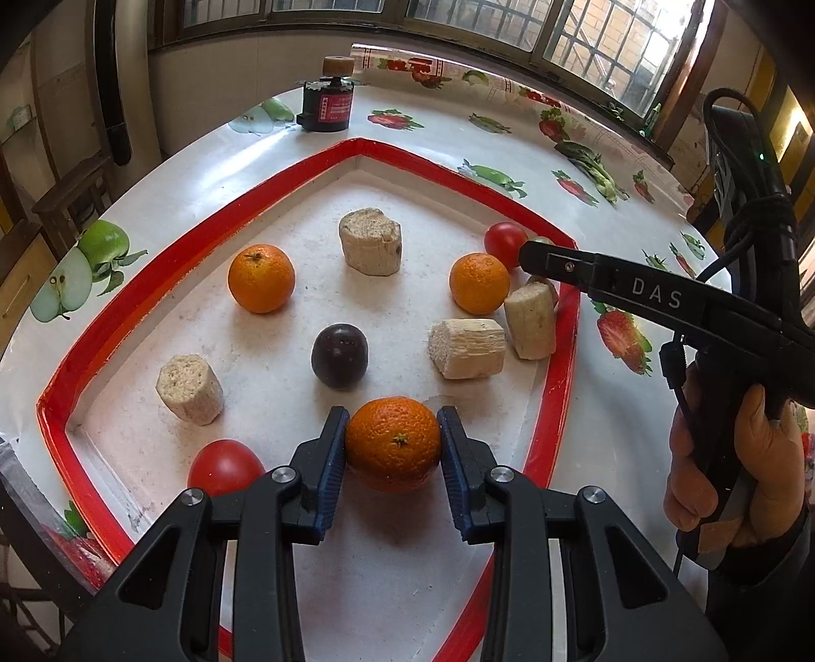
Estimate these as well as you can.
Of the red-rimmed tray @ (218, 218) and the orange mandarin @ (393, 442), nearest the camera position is the orange mandarin.
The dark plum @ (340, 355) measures 2.4 centimeters across.
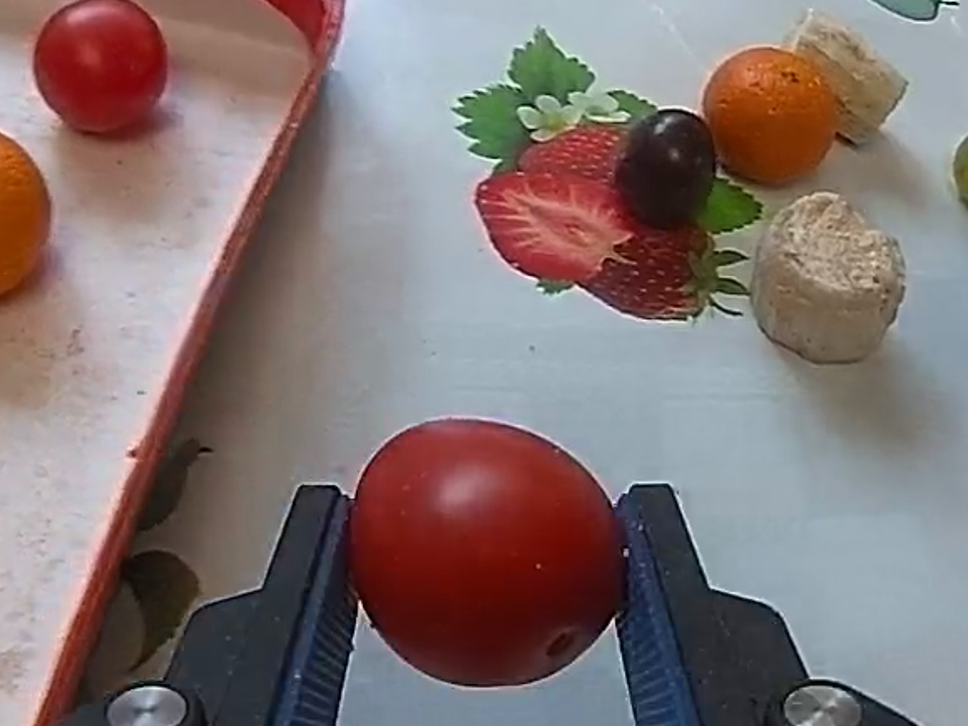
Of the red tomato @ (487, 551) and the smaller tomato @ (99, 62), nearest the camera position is the red tomato.
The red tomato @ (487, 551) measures 3.0 centimeters across.
